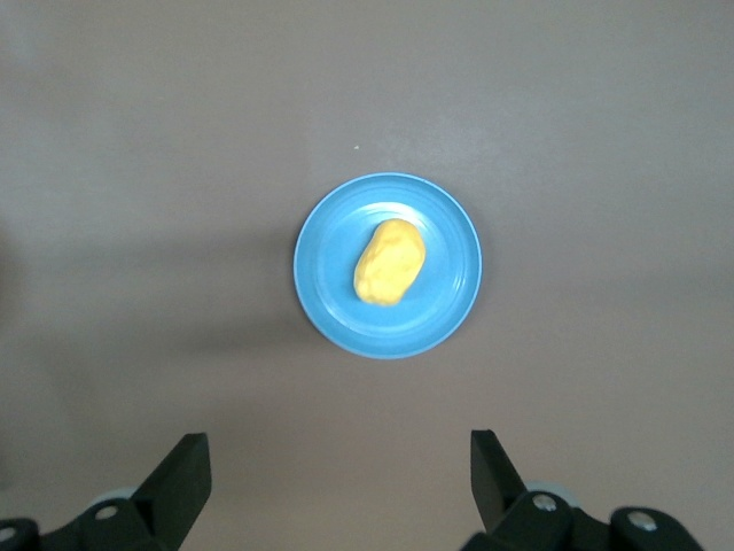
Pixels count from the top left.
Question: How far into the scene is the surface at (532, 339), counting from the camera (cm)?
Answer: 50.5 cm

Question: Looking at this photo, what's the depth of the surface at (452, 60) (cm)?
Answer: 45.2 cm

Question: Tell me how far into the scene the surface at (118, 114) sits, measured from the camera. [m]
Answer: 0.458 m

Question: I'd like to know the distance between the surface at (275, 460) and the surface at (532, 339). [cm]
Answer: 33.4 cm

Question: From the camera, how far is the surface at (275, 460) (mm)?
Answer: 528 mm

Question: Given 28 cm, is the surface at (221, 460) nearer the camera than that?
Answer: No

